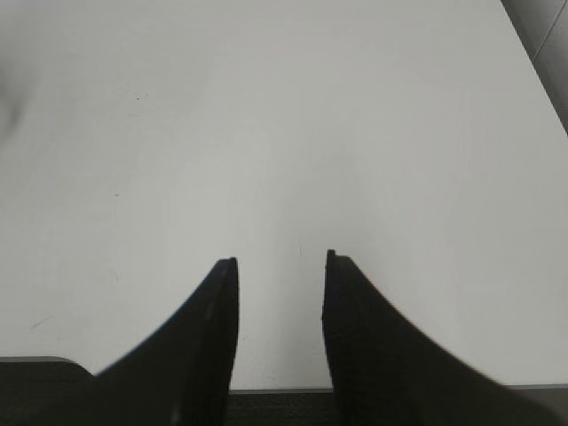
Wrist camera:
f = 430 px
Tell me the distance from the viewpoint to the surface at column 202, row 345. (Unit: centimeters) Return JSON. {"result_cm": 7.7}
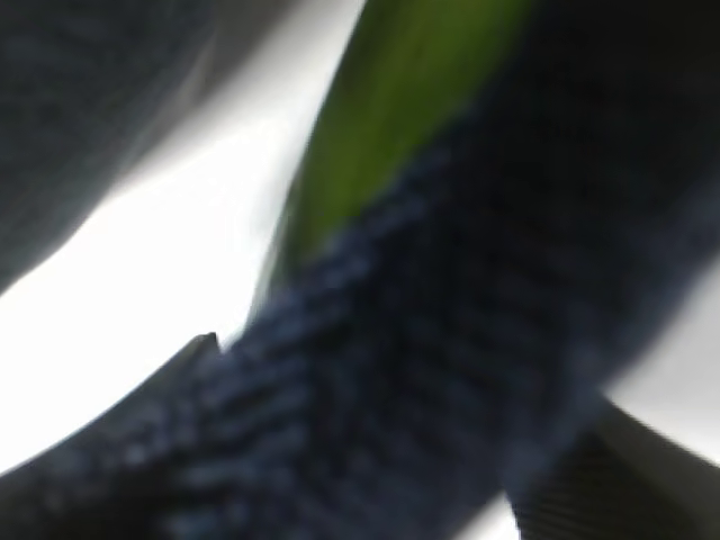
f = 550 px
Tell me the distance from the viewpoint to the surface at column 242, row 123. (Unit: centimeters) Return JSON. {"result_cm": 13.4}
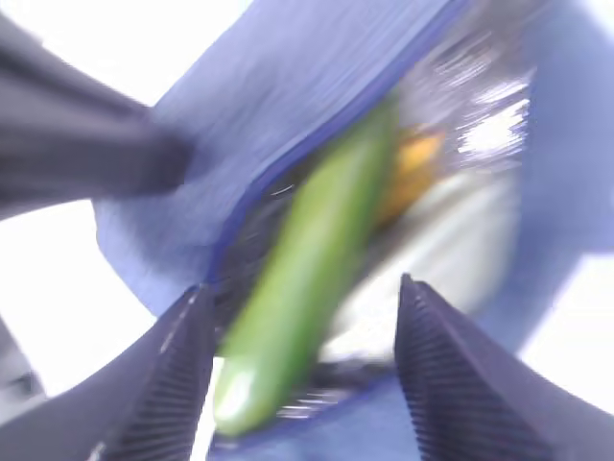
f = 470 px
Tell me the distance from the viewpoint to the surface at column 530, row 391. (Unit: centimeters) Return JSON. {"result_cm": 7.3}
